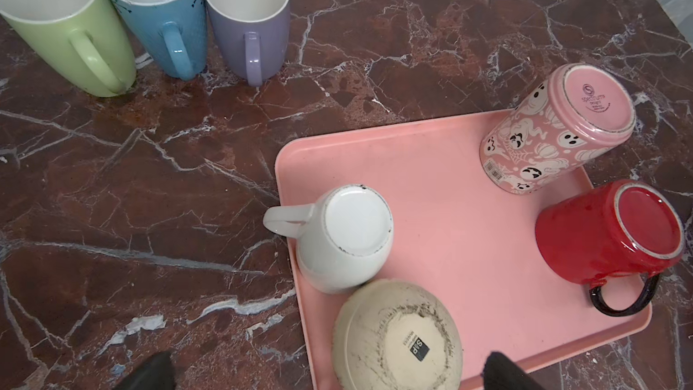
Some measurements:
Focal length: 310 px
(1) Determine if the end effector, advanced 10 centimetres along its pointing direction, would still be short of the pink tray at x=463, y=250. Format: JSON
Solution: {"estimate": true}
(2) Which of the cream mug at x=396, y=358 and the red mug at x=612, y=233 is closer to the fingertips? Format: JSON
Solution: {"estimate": "cream mug"}
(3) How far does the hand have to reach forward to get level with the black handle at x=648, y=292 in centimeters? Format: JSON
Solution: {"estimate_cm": 15.3}
